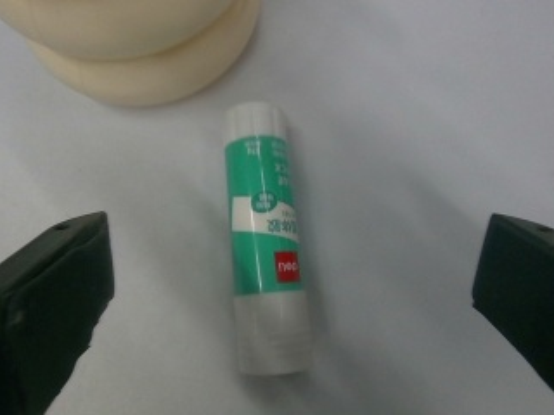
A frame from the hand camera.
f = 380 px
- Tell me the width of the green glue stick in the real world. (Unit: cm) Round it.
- about 2 cm
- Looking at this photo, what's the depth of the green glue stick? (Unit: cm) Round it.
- about 12 cm
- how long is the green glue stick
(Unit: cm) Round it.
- about 10 cm
